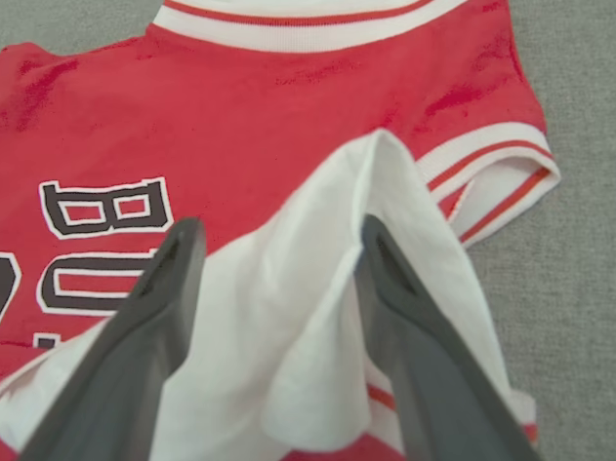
the surface at (528, 230) vs the surface at (87, 221) nearer - the surface at (528, 230)
depth at the surface at (601, 423) - 14.3 centimeters
the surface at (208, 16) camera distance - 21.9 centimeters
Distance (the surface at (87, 221), the surface at (249, 26)) - 11.4 centimeters
the surface at (590, 250) camera depth - 16.0 centimeters
the surface at (461, 162) camera range - 16.1 centimeters
3D distance between the surface at (601, 423) and the surface at (590, 250) - 5.0 centimeters
